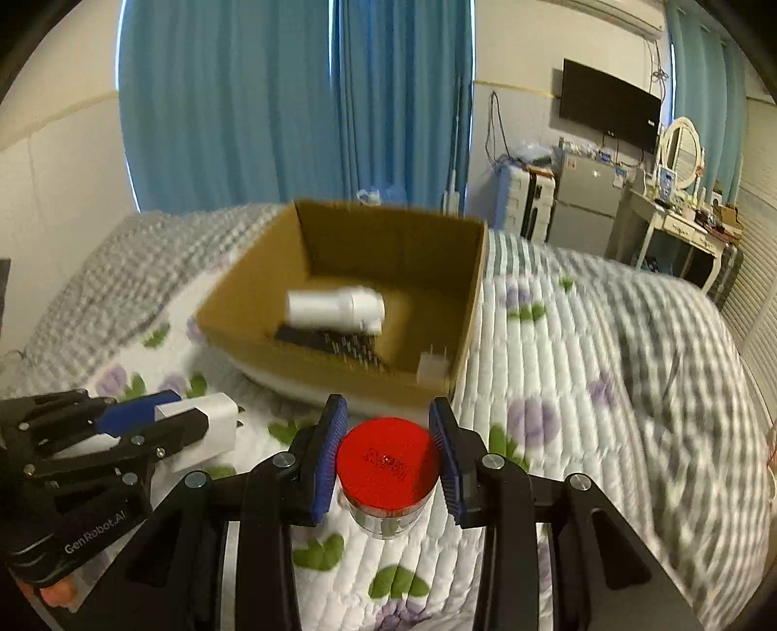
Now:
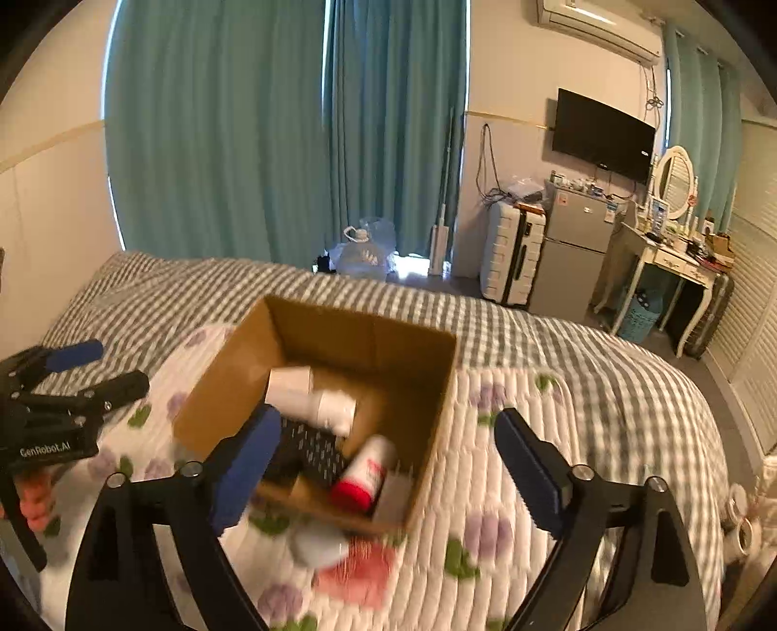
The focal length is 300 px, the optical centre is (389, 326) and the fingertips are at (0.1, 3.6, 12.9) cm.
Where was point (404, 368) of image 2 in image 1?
[432, 269]
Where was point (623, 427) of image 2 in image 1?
[650, 318]
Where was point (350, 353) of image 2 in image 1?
[377, 258]
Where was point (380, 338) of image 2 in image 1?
[409, 235]
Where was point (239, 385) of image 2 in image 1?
[265, 291]
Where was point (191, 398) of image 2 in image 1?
[217, 287]
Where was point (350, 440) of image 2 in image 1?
[382, 339]
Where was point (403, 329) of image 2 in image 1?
[432, 222]
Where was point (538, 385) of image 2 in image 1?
[562, 287]
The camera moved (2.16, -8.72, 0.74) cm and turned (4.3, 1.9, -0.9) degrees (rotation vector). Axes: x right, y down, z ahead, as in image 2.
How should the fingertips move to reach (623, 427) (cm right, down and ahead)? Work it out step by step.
Same point in image 1: (650, 318)
Lens distortion: too large to triangulate
Depth by eye ~ 21.2 cm
Right of the camera ~ 22.8 cm
Down from the camera ~ 9.9 cm
From the fingertips = (right, down, depth) - fingertips = (22.8, 9.9, 21.2) - (0.1, 3.6, 12.9) = (22.7, 6.3, 8.3) cm
Would closing now pinch that exact spot? no
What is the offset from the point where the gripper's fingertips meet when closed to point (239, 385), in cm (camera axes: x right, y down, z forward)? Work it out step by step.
Same point in image 1: (265, 291)
Lens distortion: too large to triangulate
Depth by eye ~ 29.6 cm
Right of the camera ~ -16.4 cm
Down from the camera ~ 6.5 cm
From the fingertips = (right, down, depth) - fingertips = (-16.4, 6.5, 29.6) - (0.1, 3.6, 12.9) = (-16.5, 2.9, 16.7) cm
Would closing now pinch that exact spot? no
